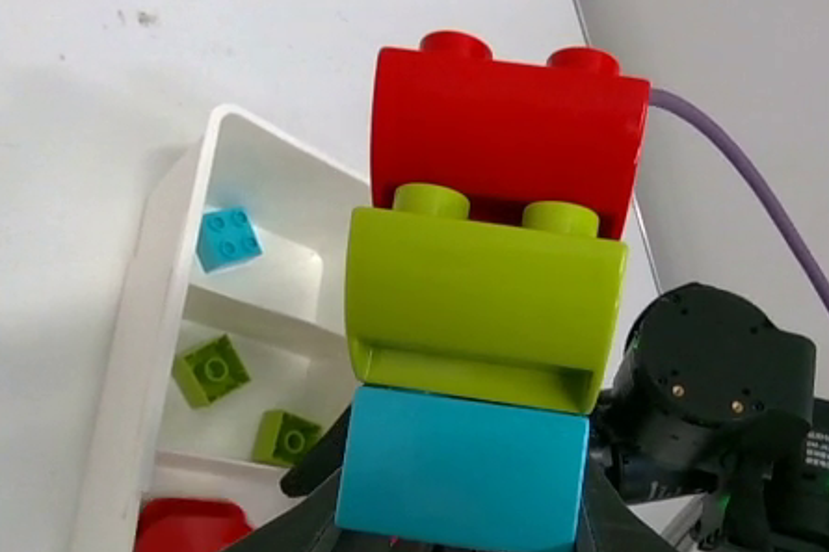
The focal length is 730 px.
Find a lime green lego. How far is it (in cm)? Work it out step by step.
Pixel: (461, 309)
Opposite edges: (346, 276), (616, 314)
Size in the image = sqrt((616 - 346)^2 + (314 - 276)^2) = 273 px
True size ≈ 3.3 cm
Distance from the camera = focal length * true size / size in the image = 730 * 3.3 / 273 = 8.8 cm
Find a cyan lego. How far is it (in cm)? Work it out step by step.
Pixel: (441, 471)
Opposite edges: (344, 455), (581, 490)
Size in the image = sqrt((581 - 344)^2 + (490 - 455)^2) = 240 px
True size ≈ 3.1 cm
Distance from the camera = focal length * true size / size in the image = 730 * 3.1 / 240 = 9.4 cm
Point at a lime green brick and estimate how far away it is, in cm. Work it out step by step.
Pixel: (289, 435)
Opposite edges: (278, 465), (295, 416)
Size in the image = sqrt((295 - 278)^2 + (465 - 416)^2) = 52 px
True size ≈ 3.2 cm
Distance from the camera = focal length * true size / size in the image = 730 * 3.2 / 52 = 44.9 cm
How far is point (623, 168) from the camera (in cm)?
8.7
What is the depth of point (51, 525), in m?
0.368
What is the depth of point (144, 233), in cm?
41.1
